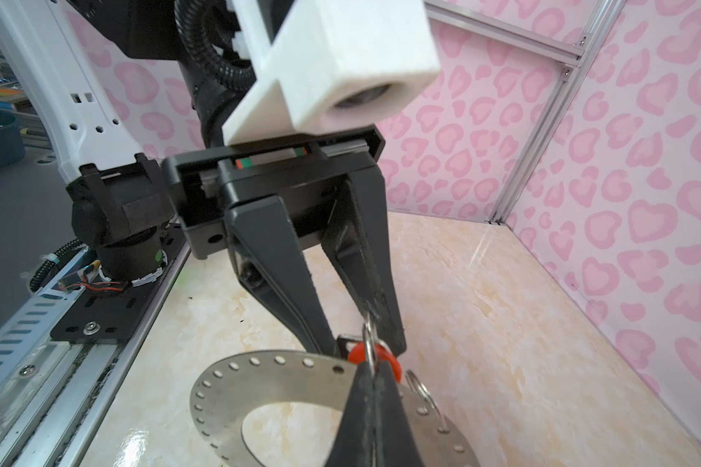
**Question:** tcp to the red-tagged key at pixel (370, 356) along the approach axis, how far
In millimeters, please.
**Answer:** 5

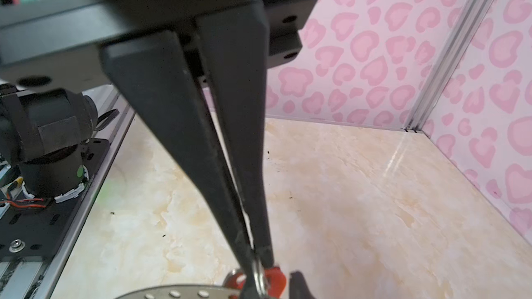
**Question:** tcp to the red-tagged key at pixel (276, 279) along the approach axis, how far
In millimeters, please.
**Answer:** 7

